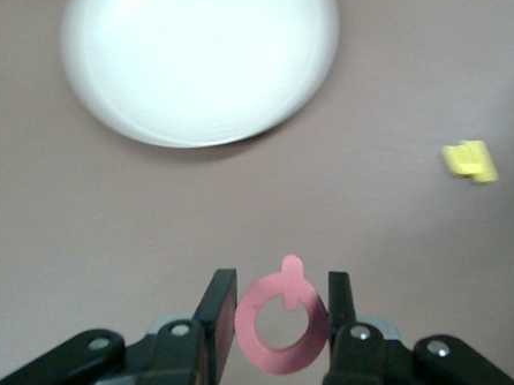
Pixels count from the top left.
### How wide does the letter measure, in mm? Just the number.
31

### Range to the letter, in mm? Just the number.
149

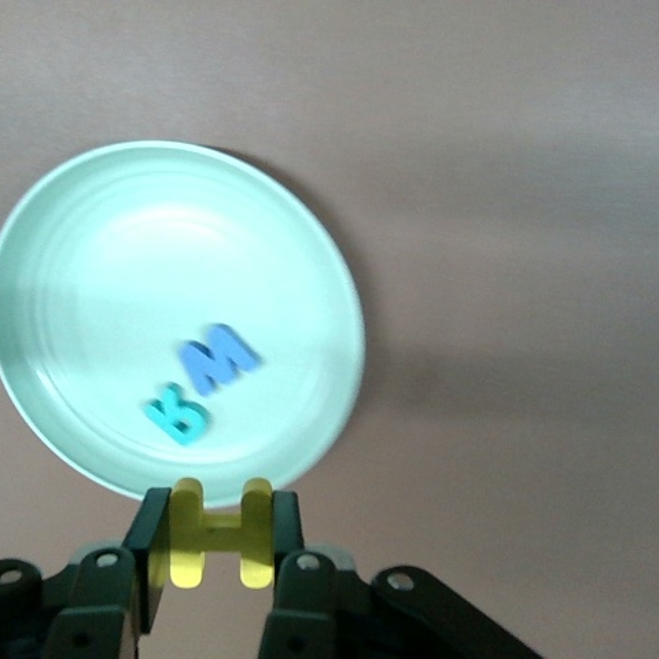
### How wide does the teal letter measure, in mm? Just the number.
33

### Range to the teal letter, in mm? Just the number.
305

